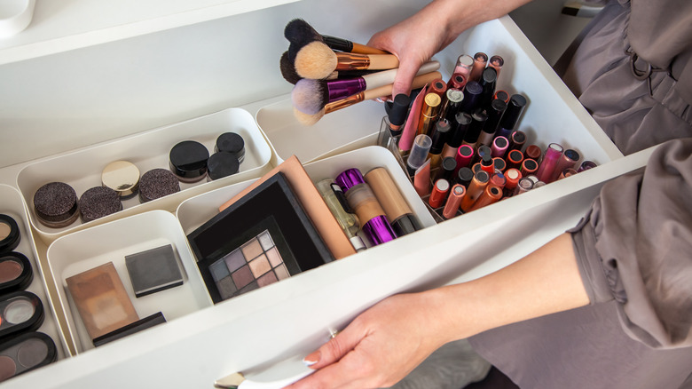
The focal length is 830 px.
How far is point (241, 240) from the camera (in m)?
0.849
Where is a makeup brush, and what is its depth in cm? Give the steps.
Location: (342, 89)
Opposite edges: (293, 99), (438, 64)
Size in the image = √((438 - 293)² + (99 - 64)²) = 149 px
Actual size ≈ 15.5 cm
Depth = focal length × actual size / size in the image = 830 × 15.5 / 149 = 86.3 cm
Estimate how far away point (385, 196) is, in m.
0.897
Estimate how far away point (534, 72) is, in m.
0.924
